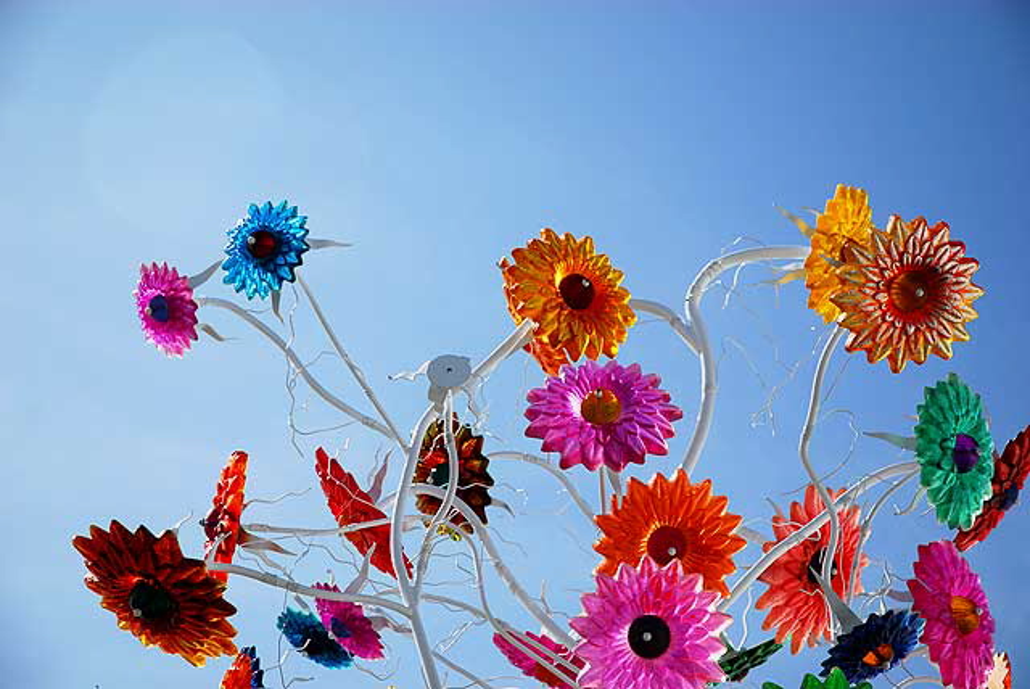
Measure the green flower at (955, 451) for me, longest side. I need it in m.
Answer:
0.43 m
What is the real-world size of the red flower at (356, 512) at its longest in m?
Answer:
0.45 m
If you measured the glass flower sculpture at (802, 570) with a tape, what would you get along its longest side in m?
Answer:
0.48 m
